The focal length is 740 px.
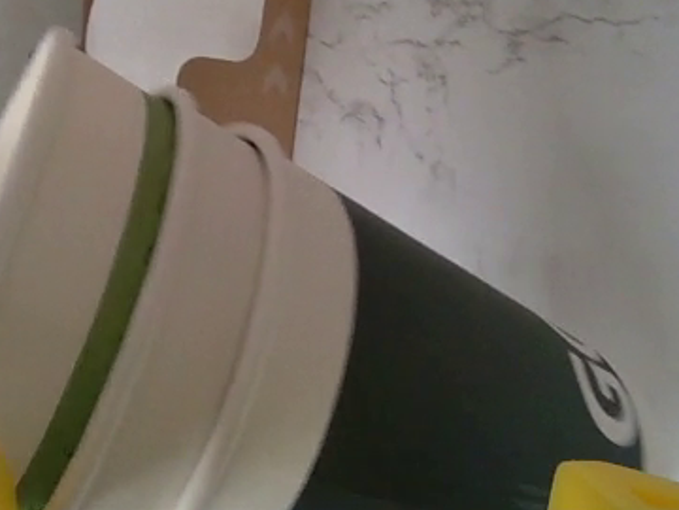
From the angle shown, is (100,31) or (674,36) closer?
(674,36)

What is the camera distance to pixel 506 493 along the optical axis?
134mm

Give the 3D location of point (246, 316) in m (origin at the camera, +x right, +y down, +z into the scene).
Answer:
(-0.013, 0.008, 0.102)

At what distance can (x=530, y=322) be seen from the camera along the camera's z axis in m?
0.160

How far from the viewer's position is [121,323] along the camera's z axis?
0.301 ft

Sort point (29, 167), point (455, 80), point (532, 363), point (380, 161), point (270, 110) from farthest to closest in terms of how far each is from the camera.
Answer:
point (270, 110) > point (380, 161) > point (455, 80) > point (532, 363) > point (29, 167)

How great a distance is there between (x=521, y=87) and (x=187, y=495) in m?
0.164

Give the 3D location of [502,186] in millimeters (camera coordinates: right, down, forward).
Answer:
(49, -21, 230)

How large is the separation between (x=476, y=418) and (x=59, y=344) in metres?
0.073

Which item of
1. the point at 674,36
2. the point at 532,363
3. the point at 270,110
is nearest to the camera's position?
the point at 532,363

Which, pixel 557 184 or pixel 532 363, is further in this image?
pixel 557 184

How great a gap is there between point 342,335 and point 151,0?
1.044ft

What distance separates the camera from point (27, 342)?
0.087m

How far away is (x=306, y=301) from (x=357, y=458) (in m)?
0.025

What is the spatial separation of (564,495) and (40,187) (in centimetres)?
7.3

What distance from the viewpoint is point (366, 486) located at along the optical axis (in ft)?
0.379

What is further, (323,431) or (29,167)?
(323,431)

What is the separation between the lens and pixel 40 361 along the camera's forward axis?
88mm

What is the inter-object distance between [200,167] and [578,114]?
0.140 meters

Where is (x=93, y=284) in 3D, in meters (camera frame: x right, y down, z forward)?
(-0.030, 0.004, 0.090)

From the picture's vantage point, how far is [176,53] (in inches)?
14.16

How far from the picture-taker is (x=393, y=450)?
0.389 feet

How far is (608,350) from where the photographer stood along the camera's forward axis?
0.205 metres
